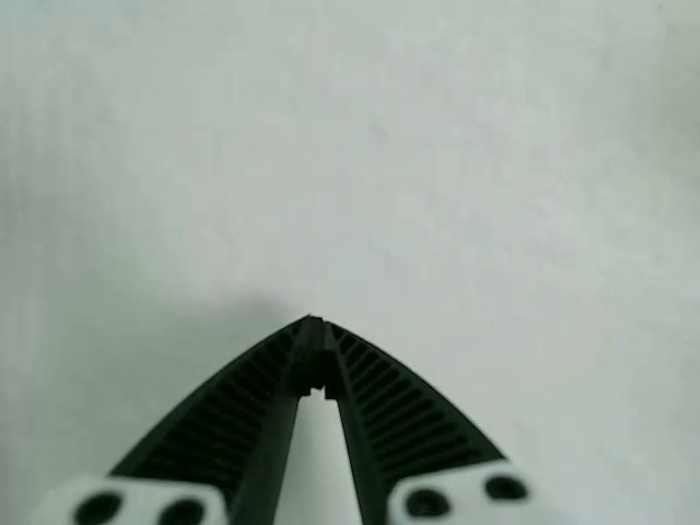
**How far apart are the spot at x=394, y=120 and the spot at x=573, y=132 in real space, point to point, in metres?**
0.062 m

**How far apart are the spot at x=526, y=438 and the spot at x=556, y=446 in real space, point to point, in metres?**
0.011 m

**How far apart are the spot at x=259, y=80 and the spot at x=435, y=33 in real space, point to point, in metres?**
0.061 m

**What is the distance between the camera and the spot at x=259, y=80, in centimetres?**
16.8 cm

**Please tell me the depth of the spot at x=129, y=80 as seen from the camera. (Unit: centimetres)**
16.7 cm

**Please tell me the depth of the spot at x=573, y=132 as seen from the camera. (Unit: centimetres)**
17.0 cm

